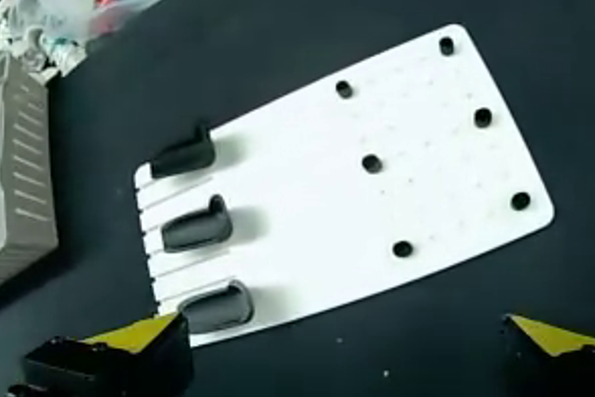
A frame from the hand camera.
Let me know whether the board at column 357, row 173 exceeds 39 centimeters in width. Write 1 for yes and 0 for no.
0
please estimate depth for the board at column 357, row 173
Somewhere near 11.5 inches.
